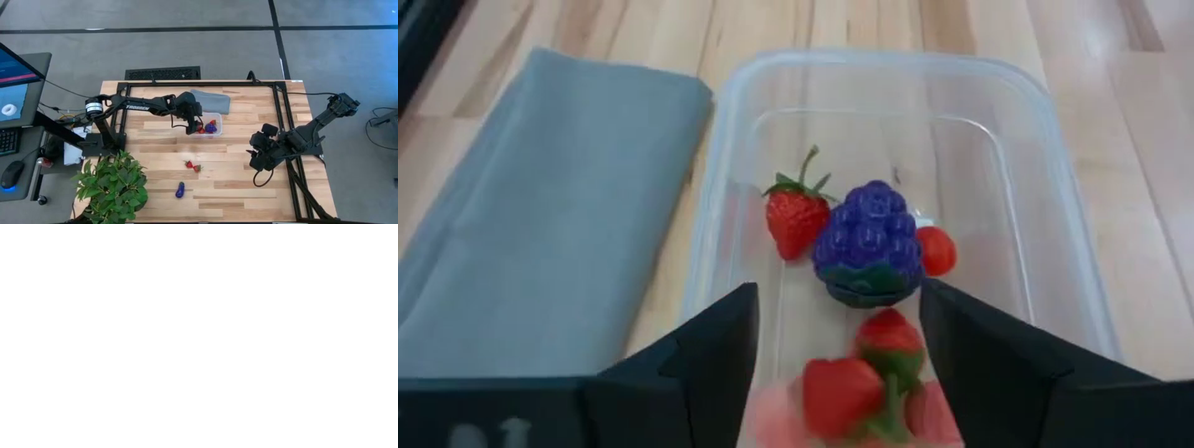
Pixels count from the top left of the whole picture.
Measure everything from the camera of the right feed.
[request] What's the horizontal offset of the tupperware at (1045, 237) from the tool tip in this view? [centimetres] Format: JSON Use signs: + is right.
[reply] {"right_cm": 12.3}
[request] What forward advance puts the fingertips level with the tupperware at (1045, 237)? [centimetres] Format: JSON
[reply] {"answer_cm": 10.7}
